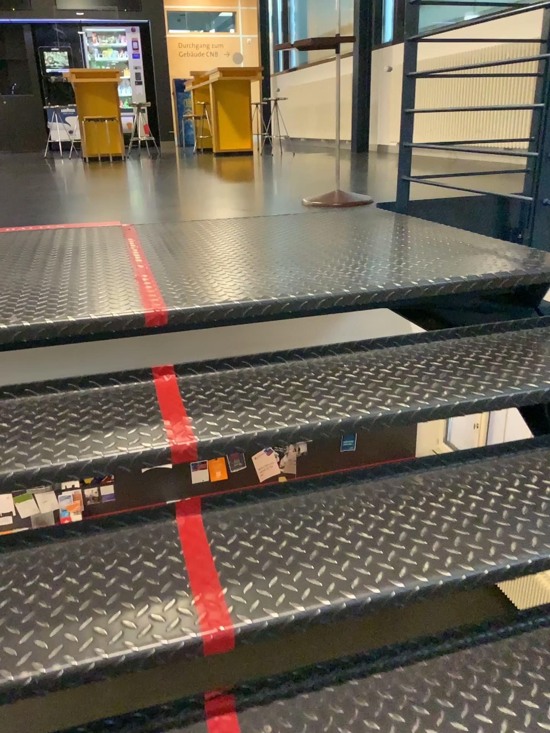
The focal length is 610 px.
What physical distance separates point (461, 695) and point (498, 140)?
1.98 m

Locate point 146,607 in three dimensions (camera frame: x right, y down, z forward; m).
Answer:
(-0.20, 0.40, 0.98)

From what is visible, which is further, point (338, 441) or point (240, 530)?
point (338, 441)

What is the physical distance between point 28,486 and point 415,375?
84cm

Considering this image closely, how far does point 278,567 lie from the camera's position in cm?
106

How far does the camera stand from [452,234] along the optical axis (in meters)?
2.00

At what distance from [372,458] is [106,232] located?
1.38 metres

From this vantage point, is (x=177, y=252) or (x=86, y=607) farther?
(x=177, y=252)

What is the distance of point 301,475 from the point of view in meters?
1.27

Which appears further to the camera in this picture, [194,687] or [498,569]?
[498,569]

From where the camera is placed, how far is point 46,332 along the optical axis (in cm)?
129

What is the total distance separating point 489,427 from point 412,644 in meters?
0.51

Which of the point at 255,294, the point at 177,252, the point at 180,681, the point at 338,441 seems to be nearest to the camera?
the point at 180,681

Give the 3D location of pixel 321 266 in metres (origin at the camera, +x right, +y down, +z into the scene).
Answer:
(0.13, -0.26, 1.68)

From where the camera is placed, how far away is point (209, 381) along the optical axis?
4.53ft

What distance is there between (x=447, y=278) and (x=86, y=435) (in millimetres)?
954

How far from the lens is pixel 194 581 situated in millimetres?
1025

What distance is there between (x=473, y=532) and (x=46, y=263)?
1352 millimetres

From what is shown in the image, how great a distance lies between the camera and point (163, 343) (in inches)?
94.8

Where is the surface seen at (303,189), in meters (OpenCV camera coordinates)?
(0.15, -0.88, 3.15)

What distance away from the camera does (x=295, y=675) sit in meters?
1.03

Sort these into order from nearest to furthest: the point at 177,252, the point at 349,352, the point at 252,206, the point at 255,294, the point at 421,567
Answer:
1. the point at 421,567
2. the point at 255,294
3. the point at 349,352
4. the point at 177,252
5. the point at 252,206

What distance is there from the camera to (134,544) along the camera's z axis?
1117 millimetres
